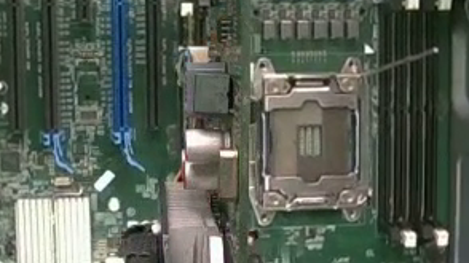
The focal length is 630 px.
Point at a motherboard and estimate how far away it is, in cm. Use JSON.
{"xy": [98, 58], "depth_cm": 37.6}
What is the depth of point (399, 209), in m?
0.392
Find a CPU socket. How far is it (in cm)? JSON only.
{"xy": [313, 134], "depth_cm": 38.6}
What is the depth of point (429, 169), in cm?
39.4
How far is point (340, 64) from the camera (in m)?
0.388
